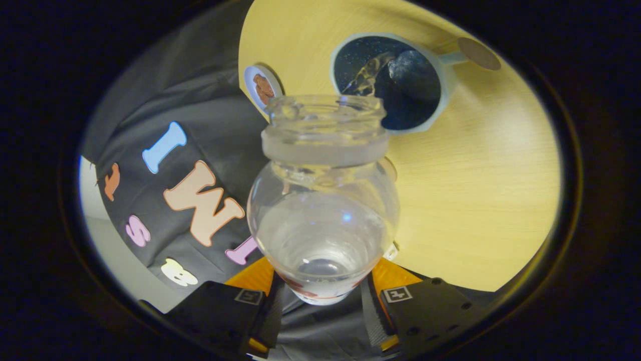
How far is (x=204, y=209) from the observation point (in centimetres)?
60.0

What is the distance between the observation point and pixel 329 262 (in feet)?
0.218

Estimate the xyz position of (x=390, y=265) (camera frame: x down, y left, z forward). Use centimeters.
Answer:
(6.8, -5.0, 10.4)

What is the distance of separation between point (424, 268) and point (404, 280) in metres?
0.598

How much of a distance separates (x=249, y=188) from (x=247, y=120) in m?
0.372

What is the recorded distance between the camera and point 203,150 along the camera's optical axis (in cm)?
59.4

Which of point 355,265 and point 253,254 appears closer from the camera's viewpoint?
point 355,265

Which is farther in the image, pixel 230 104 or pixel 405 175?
pixel 230 104

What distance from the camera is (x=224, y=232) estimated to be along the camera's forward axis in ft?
2.102

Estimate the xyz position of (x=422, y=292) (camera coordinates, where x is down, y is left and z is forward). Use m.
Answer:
(0.066, -0.053, 0.059)

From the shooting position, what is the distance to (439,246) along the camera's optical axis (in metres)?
0.324

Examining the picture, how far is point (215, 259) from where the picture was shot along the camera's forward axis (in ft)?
2.018

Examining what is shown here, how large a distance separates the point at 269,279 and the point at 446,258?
477 millimetres

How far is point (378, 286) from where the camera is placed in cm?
8.0

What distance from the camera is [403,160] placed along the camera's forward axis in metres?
0.257

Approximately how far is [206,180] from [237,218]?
25.1cm

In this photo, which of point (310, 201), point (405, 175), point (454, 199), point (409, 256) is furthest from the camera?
point (409, 256)

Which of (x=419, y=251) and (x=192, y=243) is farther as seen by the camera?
(x=192, y=243)

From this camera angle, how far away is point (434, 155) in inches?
7.60

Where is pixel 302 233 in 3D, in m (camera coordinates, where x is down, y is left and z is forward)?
(0.022, 0.009, 0.066)

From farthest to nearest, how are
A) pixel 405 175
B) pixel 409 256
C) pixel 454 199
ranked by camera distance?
pixel 409 256 > pixel 405 175 > pixel 454 199

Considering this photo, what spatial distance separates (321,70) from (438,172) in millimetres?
277

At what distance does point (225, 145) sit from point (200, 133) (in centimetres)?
16.7
